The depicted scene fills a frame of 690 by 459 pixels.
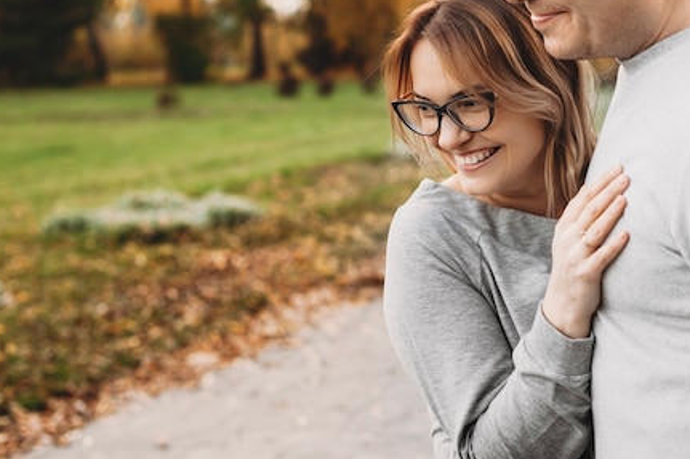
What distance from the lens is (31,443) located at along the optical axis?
5346mm

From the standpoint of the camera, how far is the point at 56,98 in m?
33.5

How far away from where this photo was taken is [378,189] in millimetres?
12731

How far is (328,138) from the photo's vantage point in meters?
19.1

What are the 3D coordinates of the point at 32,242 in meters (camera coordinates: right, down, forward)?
(-2.98, 0.12, 10.07)

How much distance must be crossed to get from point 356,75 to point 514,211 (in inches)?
1644

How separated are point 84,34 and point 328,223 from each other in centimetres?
3777

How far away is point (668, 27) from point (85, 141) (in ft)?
63.8

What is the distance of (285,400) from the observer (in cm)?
581

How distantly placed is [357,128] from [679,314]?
1966 centimetres

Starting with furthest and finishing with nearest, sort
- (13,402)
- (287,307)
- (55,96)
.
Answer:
(55,96) → (287,307) → (13,402)

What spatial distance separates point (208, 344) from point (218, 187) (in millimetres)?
6024

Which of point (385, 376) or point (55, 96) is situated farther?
point (55, 96)

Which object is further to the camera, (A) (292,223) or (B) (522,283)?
(A) (292,223)

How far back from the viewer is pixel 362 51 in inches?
1414

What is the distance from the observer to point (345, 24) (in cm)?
2676

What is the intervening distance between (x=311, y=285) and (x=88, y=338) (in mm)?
2012

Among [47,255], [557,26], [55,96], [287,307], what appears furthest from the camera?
[55,96]

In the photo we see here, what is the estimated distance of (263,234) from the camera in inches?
395

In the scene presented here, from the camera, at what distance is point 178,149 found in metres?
18.2

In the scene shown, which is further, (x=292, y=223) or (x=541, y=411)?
(x=292, y=223)

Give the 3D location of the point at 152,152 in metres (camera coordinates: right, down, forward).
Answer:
(-3.29, -1.32, 18.00)

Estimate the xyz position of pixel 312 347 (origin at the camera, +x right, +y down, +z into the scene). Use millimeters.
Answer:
(-208, 774, 6794)
